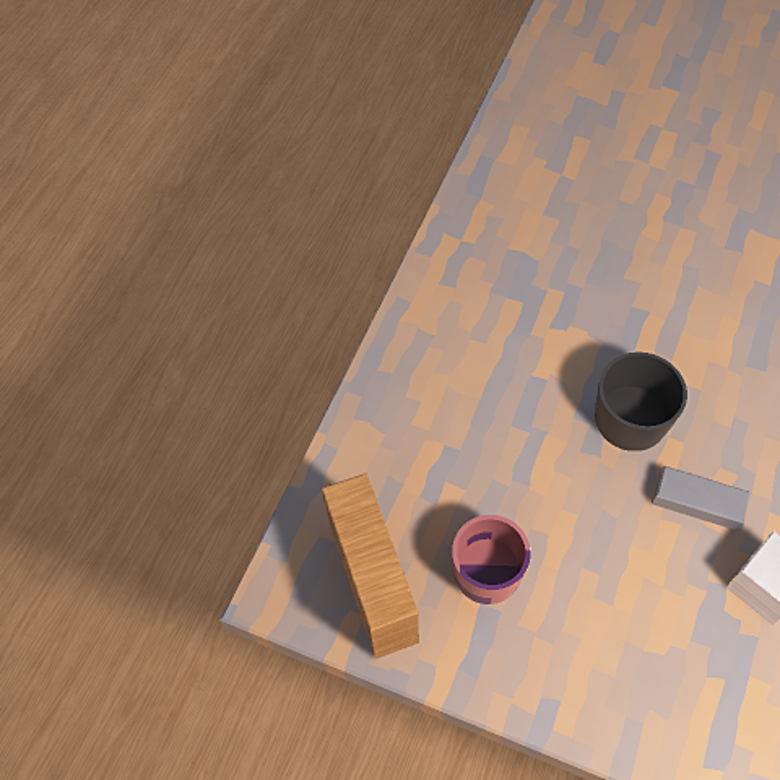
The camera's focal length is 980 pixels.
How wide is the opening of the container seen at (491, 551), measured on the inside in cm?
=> 4.3 cm.
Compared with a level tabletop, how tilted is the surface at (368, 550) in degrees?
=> 0 deg.
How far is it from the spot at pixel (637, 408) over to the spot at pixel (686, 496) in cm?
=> 7.7 cm.
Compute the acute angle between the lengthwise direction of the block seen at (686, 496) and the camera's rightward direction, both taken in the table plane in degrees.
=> 20 deg.
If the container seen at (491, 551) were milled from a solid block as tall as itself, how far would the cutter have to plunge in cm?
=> 3.2 cm.
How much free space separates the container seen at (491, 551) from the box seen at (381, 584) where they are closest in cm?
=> 3.4 cm.
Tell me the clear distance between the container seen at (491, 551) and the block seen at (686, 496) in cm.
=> 9.9 cm.
